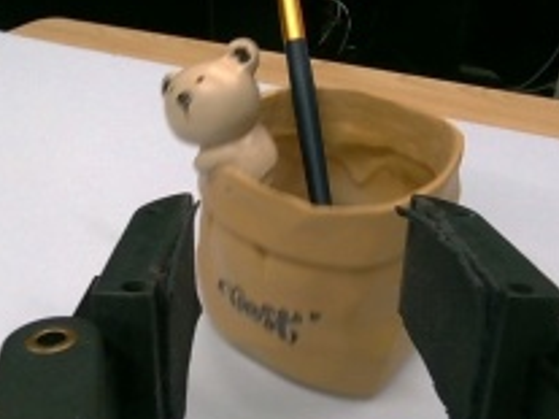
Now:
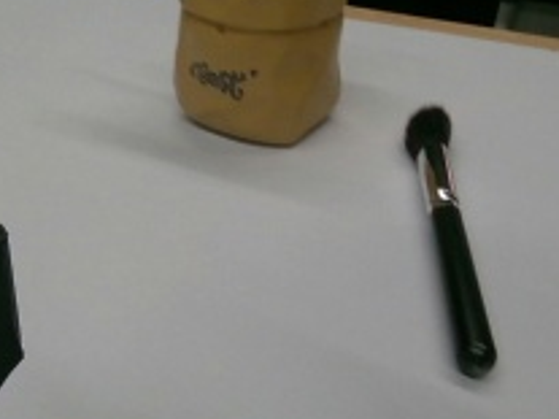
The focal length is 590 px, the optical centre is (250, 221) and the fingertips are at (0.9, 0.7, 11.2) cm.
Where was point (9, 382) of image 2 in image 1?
out of view
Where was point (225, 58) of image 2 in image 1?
[270, 288]
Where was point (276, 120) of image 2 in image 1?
[346, 372]
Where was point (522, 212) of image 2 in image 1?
out of view
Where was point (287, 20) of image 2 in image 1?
[366, 254]
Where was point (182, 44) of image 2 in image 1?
[204, 245]
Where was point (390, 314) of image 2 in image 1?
out of view
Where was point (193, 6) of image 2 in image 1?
[218, 211]
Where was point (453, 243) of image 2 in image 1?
out of view
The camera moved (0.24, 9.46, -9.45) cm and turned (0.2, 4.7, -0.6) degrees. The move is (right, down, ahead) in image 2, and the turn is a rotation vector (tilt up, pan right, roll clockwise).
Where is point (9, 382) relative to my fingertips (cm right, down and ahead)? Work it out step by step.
In image 1: out of view, so can't triangulate
Depth by eye ≈ 17.7 cm
Right of the camera = (x − centre x) × depth ÷ focal length = (9 − 250) × 17.7 ÷ 590 = -7.2 cm
Down from the camera = (y − centre y) × depth ÷ focal length = (382 − 221) × 17.7 ÷ 590 = 4.8 cm
From the fingertips = (right, down, depth) − fingertips = (-7.2, 4.8, 17.7) − (0.9, 0.7, 11.2) = (-8.1, 4.1, 6.5) cm
Would the fingertips close on that exact spot? no
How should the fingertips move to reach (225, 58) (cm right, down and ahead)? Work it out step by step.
In image 1: (270, 288)
Lens distortion: small
With the camera's turn undone = (270, 288) rotated by (-0.2, -4.7, 0.6) degrees = (221, 290)
Parallax in y = 290 − 58 = 232 px
Pixels from centre = 290 − 221 = 69 px
Depth = (focal length × move down − pixels from centre × move ahead) ÷ parallax = (590 × 9.46 − 69 × (-9.45)) ÷ 232 = (5581.4 − (-652.05)) ÷ 232 = 6233.45 ÷ 232 = 26.9 cm
Right of the camera = (x − centre x) × depth ÷ focal length = (225 − 250) × 26.9 ÷ 590 = -1.1 cm
Down from the camera = (y − centre y) × depth ÷ focal length = (58 − 221) × 26.9 ÷ 590 = -7.4 cm
From the fingertips = (right, down, depth) − fingertips = (-1.1, -7.4, 26.9) − (0.9, 0.7, 11.2) = (-2.0, -8.1, 15.7) cm
Would the fingertips close on that exact spot? no
